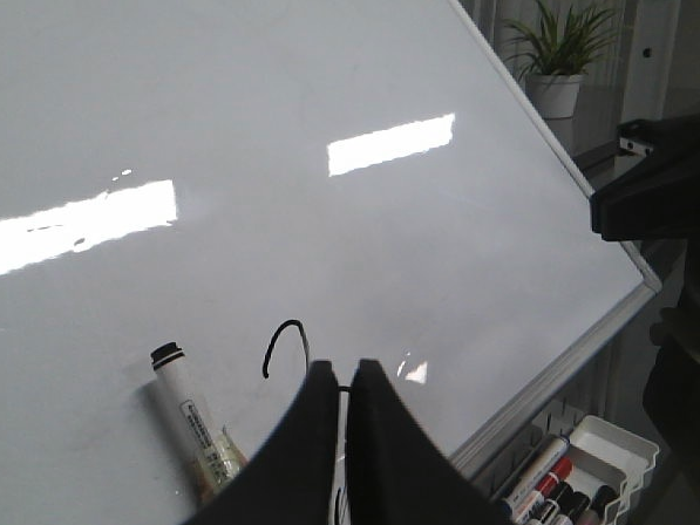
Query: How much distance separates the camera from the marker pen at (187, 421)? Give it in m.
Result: Roughly 0.270 metres from the viewpoint.
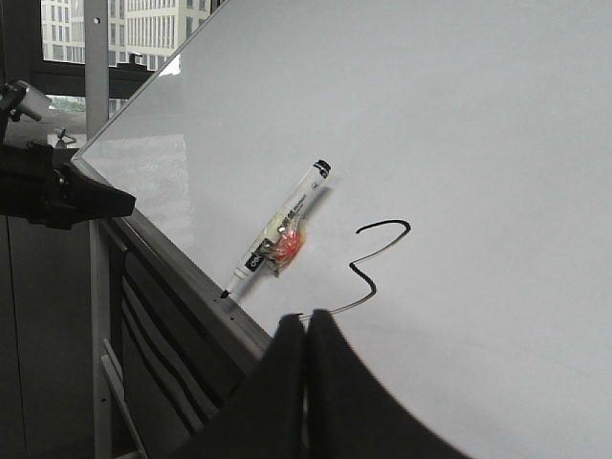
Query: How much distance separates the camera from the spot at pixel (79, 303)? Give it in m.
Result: Roughly 1.003 metres from the viewpoint.
